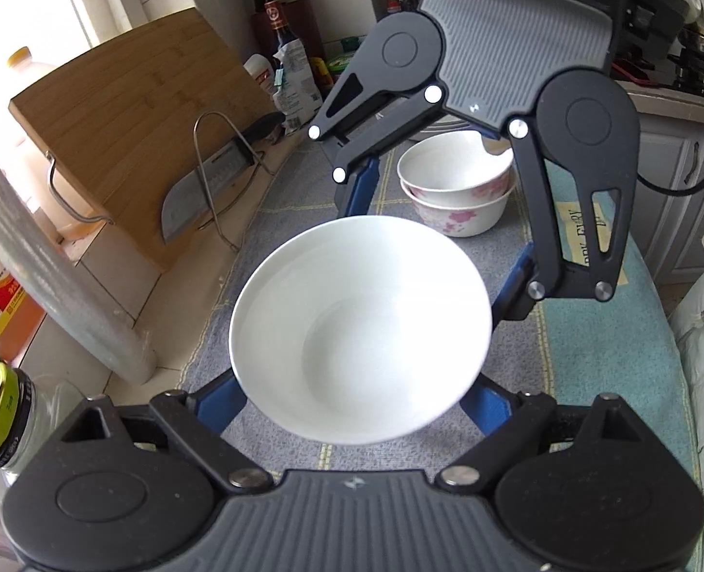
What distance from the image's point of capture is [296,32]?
0.593 meters

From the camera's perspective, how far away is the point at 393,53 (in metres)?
0.136

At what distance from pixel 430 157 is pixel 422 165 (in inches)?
0.57

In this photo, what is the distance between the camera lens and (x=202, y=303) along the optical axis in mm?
369

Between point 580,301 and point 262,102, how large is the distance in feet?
1.697

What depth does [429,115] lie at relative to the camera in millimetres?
140

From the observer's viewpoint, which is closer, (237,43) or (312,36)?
(237,43)

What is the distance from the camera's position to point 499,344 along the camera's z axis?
0.259 m

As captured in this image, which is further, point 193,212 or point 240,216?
point 240,216

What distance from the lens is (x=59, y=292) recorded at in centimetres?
22.7

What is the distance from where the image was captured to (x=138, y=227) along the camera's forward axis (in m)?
0.305

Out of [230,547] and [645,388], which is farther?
[645,388]

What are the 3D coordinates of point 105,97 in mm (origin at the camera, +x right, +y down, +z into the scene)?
(-260, -198, 275)

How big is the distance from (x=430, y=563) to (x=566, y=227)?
0.359m

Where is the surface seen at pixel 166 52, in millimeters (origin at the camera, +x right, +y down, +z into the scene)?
(-243, -305, 352)

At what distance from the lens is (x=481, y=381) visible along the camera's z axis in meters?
0.123

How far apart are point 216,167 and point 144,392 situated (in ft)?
0.875

